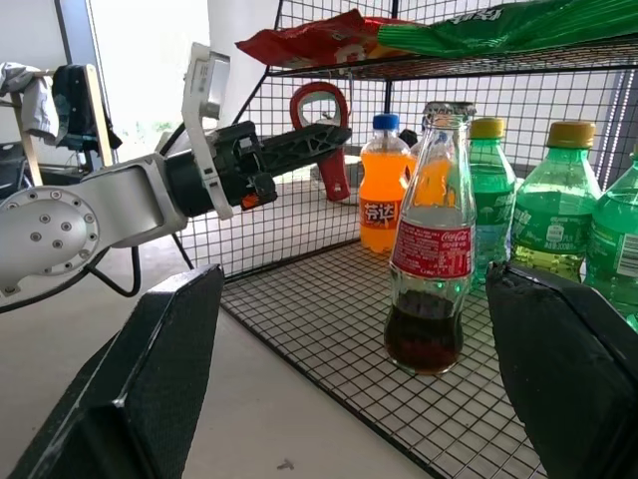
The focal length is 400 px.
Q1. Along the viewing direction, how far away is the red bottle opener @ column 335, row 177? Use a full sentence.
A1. The distance between the lens and the red bottle opener @ column 335, row 177 is 312 millimeters.

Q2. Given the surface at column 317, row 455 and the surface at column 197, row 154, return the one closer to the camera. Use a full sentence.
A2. Out of the surface at column 317, row 455 and the surface at column 197, row 154, closest to the camera is the surface at column 317, row 455.

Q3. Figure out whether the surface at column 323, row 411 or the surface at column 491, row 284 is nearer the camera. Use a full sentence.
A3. In this photo, of the surface at column 491, row 284 and the surface at column 323, row 411, the one closer to the camera is the surface at column 491, row 284.

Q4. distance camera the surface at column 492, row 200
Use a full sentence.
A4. The distance between the lens and the surface at column 492, row 200 is 353 millimeters.

